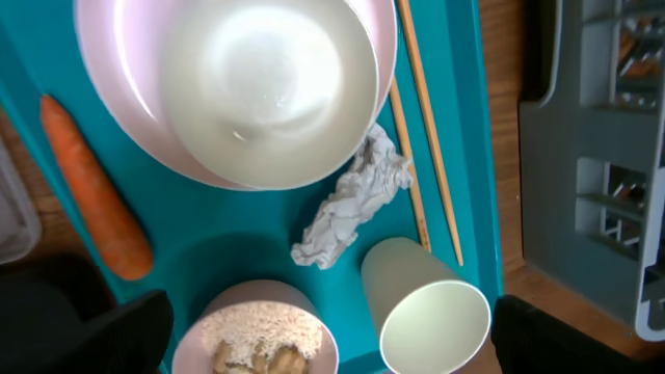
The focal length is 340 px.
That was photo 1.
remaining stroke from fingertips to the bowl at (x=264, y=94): 16.1 cm
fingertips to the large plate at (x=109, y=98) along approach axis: 13.1 cm
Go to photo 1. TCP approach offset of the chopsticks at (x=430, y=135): 17.9 cm
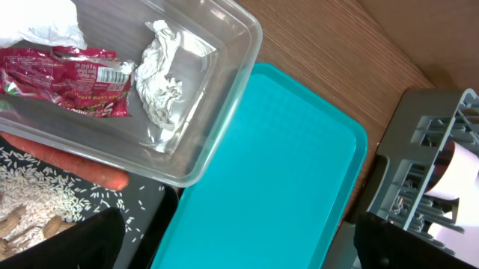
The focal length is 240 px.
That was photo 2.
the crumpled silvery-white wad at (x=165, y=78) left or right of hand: Left
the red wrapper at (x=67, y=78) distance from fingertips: 25.8 cm
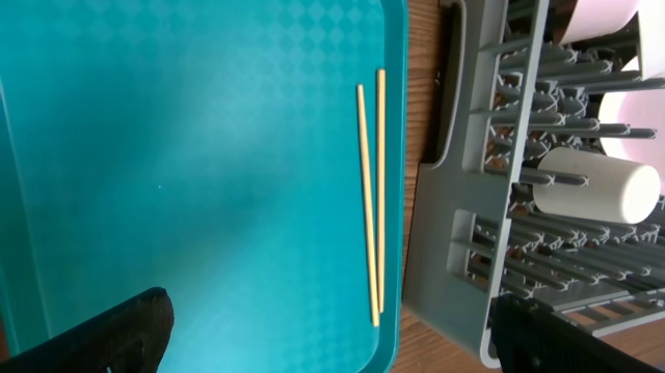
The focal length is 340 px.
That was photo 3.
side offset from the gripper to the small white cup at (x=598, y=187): Right by 25.0 cm
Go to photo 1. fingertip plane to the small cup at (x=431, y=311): 11.7 cm
